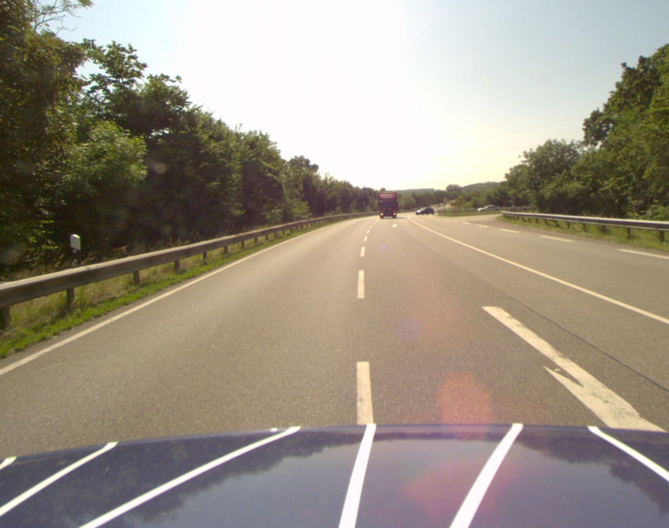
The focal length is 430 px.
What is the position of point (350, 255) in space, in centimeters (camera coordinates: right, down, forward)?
(58, -31, 1440)

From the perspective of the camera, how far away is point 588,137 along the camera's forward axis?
51988 mm

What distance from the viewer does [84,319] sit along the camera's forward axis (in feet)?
23.0

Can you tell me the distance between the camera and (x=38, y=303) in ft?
21.0

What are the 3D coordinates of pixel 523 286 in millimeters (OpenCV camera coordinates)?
(3653, 430, 8145)

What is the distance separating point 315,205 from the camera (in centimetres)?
6021

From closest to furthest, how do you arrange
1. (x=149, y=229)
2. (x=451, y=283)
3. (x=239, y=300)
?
(x=239, y=300) → (x=451, y=283) → (x=149, y=229)

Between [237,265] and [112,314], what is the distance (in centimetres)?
565

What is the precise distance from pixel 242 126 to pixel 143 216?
22.3 meters

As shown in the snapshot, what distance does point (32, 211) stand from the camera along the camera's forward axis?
54.2 ft

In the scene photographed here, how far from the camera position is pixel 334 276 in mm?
10357

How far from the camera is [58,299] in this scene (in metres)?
6.74

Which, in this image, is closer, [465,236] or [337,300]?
[337,300]

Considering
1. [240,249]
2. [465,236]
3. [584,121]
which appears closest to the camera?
[240,249]

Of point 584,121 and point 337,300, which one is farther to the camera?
point 584,121

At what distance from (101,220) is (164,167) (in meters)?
3.18

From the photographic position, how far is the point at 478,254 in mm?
13312

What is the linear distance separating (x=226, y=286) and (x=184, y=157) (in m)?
12.6

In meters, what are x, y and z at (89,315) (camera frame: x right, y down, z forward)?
(-3.80, 0.76, 7.31)

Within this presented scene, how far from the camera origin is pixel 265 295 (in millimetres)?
8539

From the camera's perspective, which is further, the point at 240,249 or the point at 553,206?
the point at 553,206

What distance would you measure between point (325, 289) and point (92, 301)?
418 cm

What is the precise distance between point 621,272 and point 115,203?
1690 centimetres
